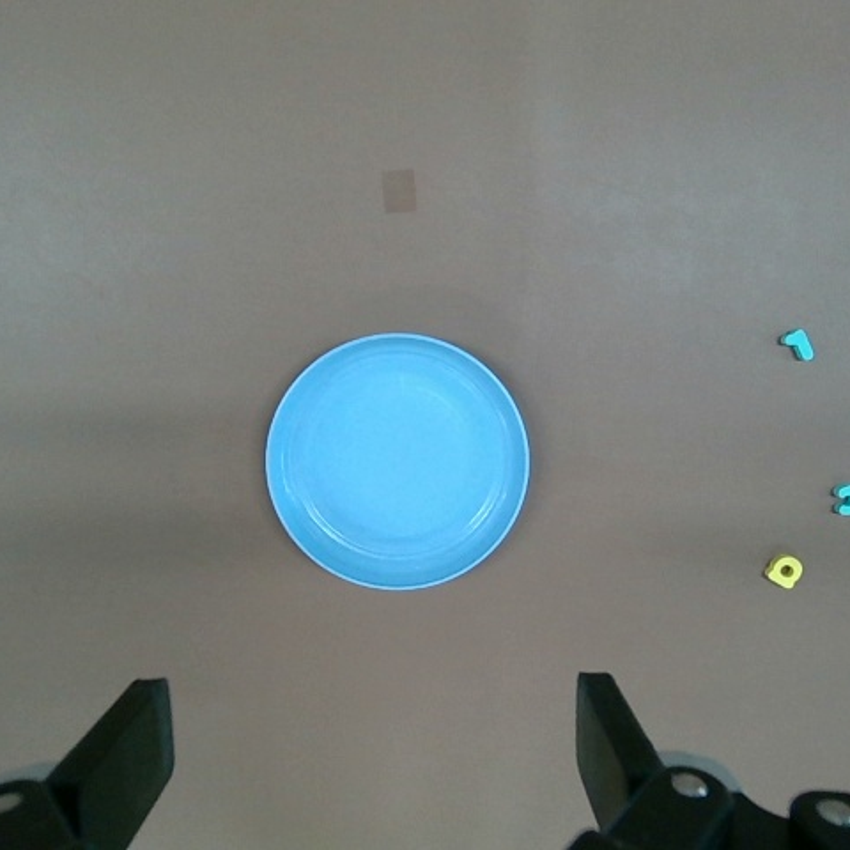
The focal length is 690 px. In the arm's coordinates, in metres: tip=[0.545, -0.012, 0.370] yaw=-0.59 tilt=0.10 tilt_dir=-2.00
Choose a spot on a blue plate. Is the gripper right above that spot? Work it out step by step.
Blue plate: at (399, 452)
Spot straight below the gripper: (400, 423)
Error right in the image ≈ -0.001 m
Error up in the image ≈ -0.024 m
Image right, in the arm's axes = (cos(yaw), sin(yaw)) = (cos(-0.59), sin(-0.59)) = (0.831, -0.556)
Image up, in the arm's axes = (-sin(yaw), cos(yaw)) = (0.556, 0.831)
Move = error right × image right + error up × image up = -0.001 × (0.831, -0.556) + (-0.024) × (0.556, 0.831) = (-0.014, -0.019) m
Goal = tip + move = (0.545, -0.012) + (-0.014, -0.019) = (0.531, -0.031) m
Length of the move = √((-0.014)² + (-0.019)²) = 0.024 m
Lined up (within 0.02 m)? 0.024 ≥ 0.02, so no
